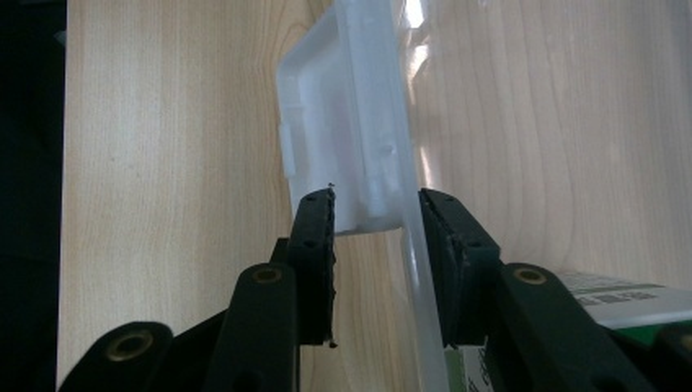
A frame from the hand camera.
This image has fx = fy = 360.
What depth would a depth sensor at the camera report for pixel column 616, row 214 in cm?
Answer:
17.7
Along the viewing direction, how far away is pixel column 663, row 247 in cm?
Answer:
17.5
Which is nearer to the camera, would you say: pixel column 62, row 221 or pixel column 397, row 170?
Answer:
pixel column 397, row 170
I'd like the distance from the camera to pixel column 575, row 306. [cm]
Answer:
6.2
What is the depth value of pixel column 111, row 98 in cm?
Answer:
18.8
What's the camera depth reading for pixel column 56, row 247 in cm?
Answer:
19.8
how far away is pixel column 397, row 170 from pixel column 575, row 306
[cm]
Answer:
4.5
